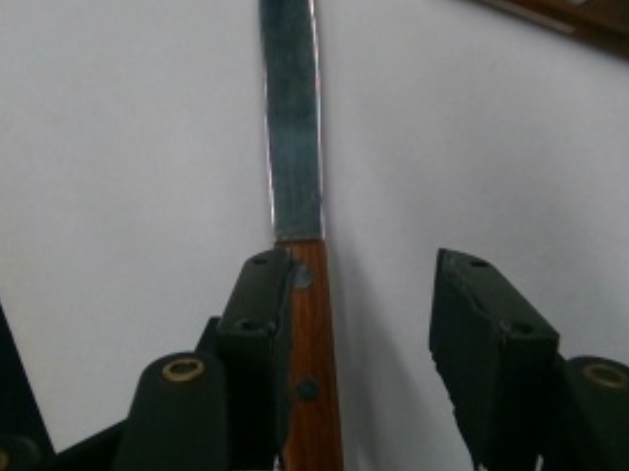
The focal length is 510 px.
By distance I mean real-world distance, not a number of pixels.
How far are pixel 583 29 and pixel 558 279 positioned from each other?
6.8 cm

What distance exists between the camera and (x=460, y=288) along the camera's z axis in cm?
8.2

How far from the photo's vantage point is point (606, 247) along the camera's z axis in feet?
0.44

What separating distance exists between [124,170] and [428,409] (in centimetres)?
10.2

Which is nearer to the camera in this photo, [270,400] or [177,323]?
[270,400]

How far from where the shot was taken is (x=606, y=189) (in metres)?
0.14

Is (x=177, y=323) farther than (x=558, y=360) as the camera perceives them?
Yes

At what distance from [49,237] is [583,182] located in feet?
0.47

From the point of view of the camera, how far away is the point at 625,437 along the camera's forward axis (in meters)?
0.06

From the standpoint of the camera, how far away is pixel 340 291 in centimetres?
13.1

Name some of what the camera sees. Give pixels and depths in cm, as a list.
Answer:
- handle (314, 414): 10.2 cm

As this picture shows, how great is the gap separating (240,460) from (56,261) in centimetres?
8.8

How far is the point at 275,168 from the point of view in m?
0.14

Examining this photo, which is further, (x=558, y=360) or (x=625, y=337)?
(x=625, y=337)

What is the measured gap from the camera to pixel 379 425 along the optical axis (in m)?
0.12

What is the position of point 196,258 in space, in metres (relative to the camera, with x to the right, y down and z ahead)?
(-0.031, 0.006, 0.133)

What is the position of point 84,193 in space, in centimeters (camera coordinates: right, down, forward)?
(-6.2, -1.1, 13.7)

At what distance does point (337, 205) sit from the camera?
0.14 meters
